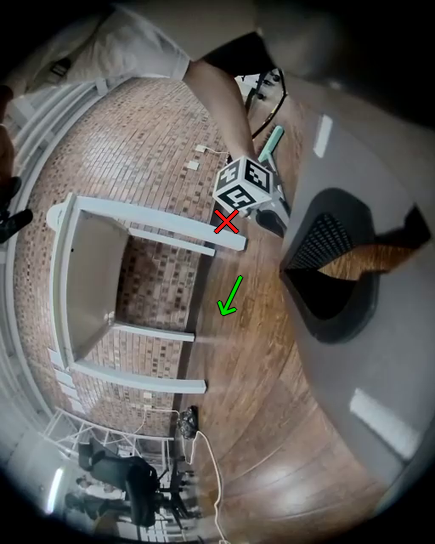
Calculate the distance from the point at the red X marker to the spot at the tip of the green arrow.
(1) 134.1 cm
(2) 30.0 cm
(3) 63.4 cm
3
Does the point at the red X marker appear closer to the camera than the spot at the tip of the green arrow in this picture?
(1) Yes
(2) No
2
